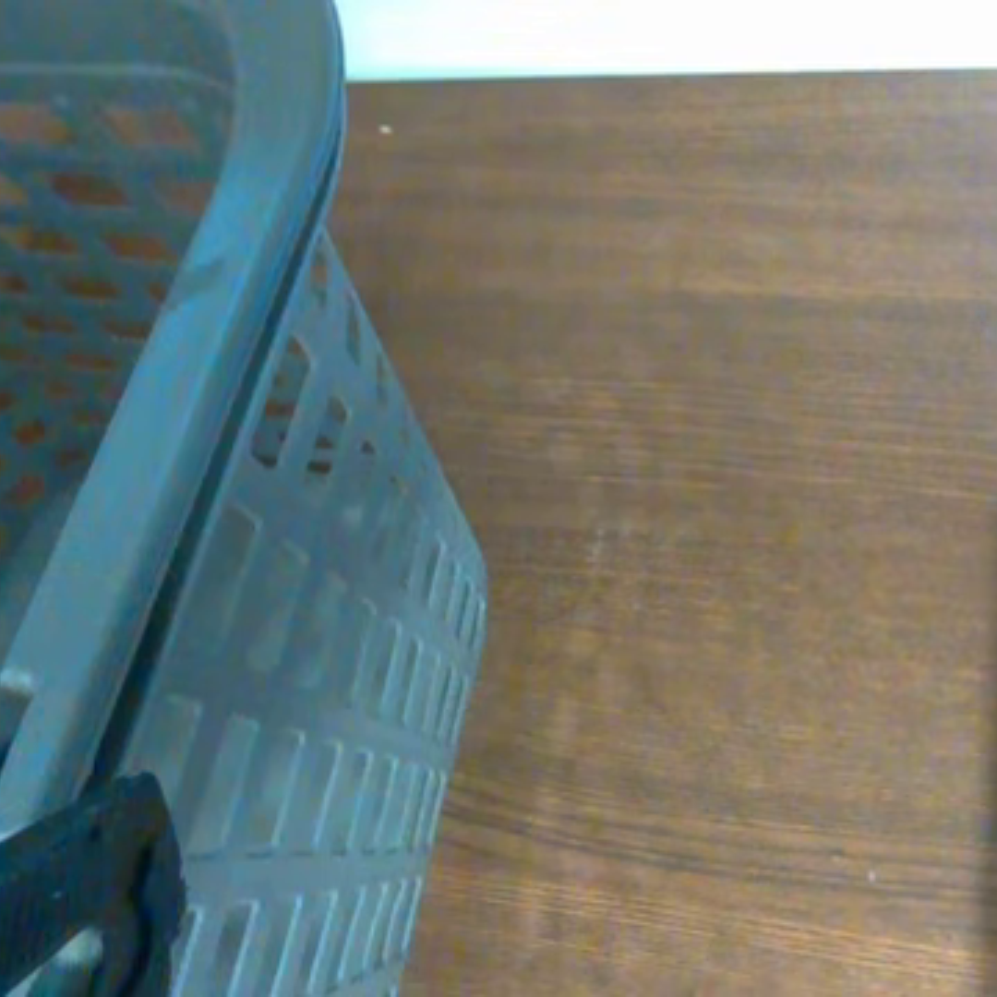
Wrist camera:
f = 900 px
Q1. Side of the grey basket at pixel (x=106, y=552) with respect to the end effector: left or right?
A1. Left

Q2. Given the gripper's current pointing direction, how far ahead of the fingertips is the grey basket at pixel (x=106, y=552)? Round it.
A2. 3 cm

